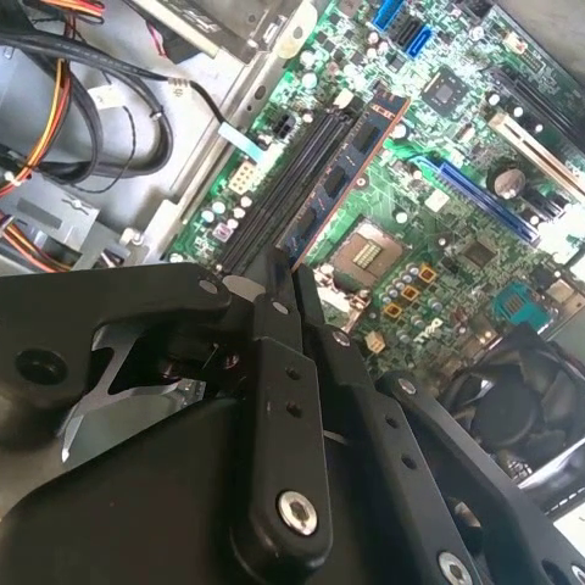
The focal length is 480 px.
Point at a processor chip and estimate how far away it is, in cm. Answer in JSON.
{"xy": [367, 255], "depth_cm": 34.8}
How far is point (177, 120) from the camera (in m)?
0.315
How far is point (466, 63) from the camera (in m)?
0.287
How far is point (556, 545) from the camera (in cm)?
8.2
